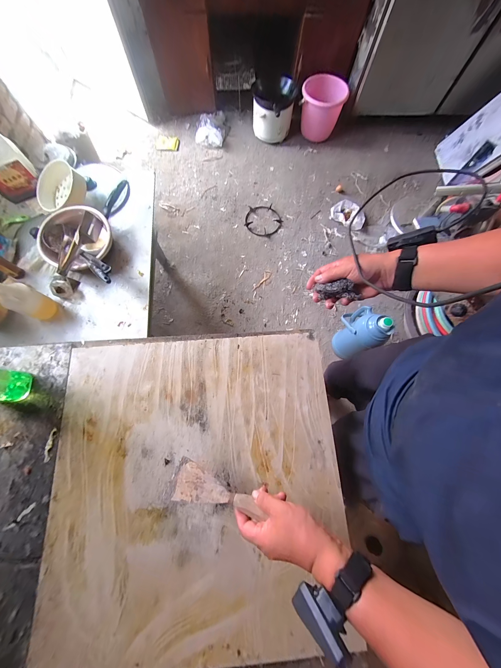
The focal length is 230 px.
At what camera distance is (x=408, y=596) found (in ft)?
0.909

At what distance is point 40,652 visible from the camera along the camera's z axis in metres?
0.401

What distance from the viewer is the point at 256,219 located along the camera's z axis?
4.755 feet

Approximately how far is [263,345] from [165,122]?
6.567 feet

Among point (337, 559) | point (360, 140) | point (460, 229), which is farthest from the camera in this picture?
point (360, 140)

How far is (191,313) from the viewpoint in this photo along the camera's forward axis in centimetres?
128.8

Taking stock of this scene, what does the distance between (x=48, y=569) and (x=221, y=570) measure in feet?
1.063

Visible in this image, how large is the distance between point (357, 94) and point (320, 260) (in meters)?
1.239

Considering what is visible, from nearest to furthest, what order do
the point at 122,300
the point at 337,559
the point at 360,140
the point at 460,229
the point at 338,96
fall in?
the point at 337,559 < the point at 122,300 < the point at 460,229 < the point at 338,96 < the point at 360,140

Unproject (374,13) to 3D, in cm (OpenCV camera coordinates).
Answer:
(61.9, -159.4, 116.4)

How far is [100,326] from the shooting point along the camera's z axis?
0.823 m

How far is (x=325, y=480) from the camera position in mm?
497

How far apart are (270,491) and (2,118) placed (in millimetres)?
1963

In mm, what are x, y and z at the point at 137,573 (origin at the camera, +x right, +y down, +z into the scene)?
(-215, 456, 446)

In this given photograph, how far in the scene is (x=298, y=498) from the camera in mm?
495

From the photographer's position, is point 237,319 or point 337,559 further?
point 237,319

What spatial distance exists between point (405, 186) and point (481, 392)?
182.0cm

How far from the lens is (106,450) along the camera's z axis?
0.503m

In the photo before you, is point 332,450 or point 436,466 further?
point 332,450

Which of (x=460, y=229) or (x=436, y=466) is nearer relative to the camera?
(x=436, y=466)

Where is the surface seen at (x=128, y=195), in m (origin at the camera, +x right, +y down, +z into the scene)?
(-0.487, -0.553, 0.937)

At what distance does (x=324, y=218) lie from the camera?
143.8 cm

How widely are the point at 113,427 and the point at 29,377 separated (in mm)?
231
